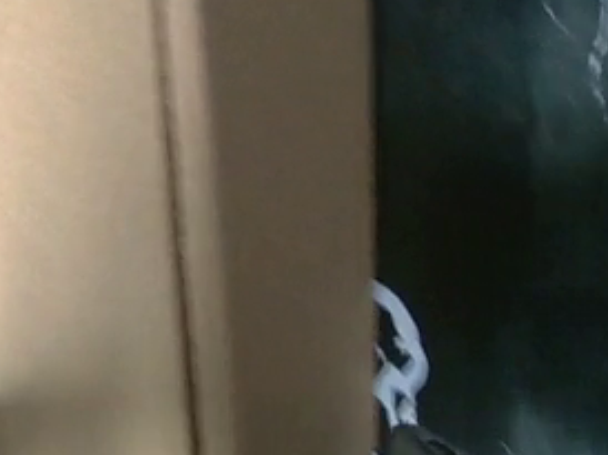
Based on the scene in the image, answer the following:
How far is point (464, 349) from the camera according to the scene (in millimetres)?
167

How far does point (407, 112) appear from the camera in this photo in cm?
16.3

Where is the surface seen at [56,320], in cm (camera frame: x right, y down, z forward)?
(-3.7, 1.4, 12.5)

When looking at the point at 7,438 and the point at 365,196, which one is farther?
the point at 365,196

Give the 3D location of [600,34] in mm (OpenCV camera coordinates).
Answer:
(46, -30, 148)

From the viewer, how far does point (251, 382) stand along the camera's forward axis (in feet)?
0.408

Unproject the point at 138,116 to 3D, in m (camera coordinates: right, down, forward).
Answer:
(-0.021, -0.014, 0.112)

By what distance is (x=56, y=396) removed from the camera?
12.9 cm

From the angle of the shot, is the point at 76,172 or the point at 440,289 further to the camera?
the point at 440,289

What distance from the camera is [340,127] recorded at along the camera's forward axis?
5.98 inches

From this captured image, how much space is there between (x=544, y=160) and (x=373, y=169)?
0.030 m

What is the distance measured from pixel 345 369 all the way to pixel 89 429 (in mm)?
50

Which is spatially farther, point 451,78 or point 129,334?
point 451,78

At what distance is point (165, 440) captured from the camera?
12.1 cm

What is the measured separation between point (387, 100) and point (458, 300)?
3.9 cm

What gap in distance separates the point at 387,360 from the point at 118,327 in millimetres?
69

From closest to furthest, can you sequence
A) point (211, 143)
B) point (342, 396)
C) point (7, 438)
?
point (211, 143), point (7, 438), point (342, 396)

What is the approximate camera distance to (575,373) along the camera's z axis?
15.9 centimetres

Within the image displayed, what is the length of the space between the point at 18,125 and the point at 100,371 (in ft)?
0.122

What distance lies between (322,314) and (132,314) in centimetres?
4.0

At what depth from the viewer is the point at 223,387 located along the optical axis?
0.387 feet

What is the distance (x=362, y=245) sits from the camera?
164 millimetres

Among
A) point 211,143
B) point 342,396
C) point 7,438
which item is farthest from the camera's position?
point 342,396
